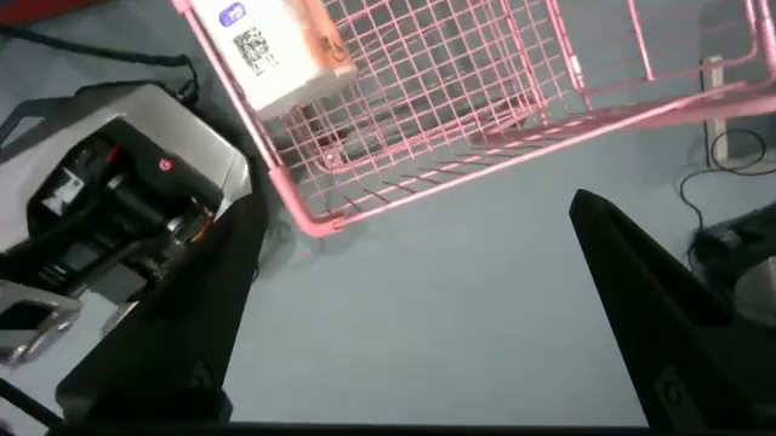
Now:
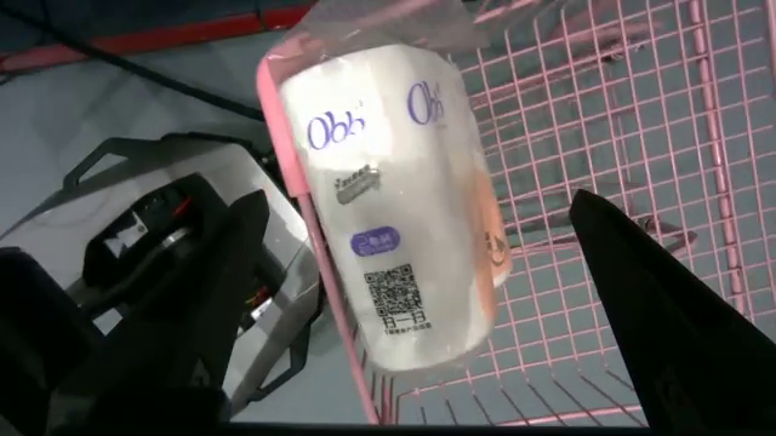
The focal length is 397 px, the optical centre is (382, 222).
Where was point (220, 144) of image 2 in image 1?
[134, 87]
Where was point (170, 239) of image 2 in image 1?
[109, 185]
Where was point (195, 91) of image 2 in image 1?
[97, 50]
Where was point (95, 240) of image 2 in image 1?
[32, 203]
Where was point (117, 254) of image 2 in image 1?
[58, 212]
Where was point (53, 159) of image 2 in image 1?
out of view
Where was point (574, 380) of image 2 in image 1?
[489, 243]
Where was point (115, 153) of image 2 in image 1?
[32, 115]
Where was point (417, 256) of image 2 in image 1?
[263, 23]
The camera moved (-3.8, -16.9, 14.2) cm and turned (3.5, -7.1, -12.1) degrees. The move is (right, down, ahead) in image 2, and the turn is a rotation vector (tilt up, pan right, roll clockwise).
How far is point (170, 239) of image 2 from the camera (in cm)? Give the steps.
In image 1: (109, 185)
Lens distortion: small
With the camera's turn undone = (109, 185) rotated by (-3.5, 7.1, 12.1) degrees = (187, 164)
Disparity in y = 164 − 239 = -75 px
Pixels from centre = 164 − 222 = -58 px
Depth = (focal length × move down − pixels from centre × move ahead) ÷ disparity = (397 × (-16.9) − (-58) × 14.2) ÷ (-75) = (-6709.3 − (-823.6)) ÷ (-75) = -5885.7 ÷ (-75) = 78.5 cm
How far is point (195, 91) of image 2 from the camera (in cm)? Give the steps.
In image 1: (97, 50)
Lens distortion: small
With the camera's turn undone = (97, 50) rotated by (-3.5, 7.1, 12.1) degrees = (206, 43)
Disparity in y = 43 − 91 = -48 px
Pixels from centre = 43 − 222 = -179 px
Depth = (focal length × move down − pixels from centre × move ahead) ÷ disparity = (397 × (-16.9) − (-179) × 14.2) ÷ (-48) = (-6709.3 − (-2541.8)) ÷ (-48) = -4167.5 ÷ (-48) = 86.8 cm
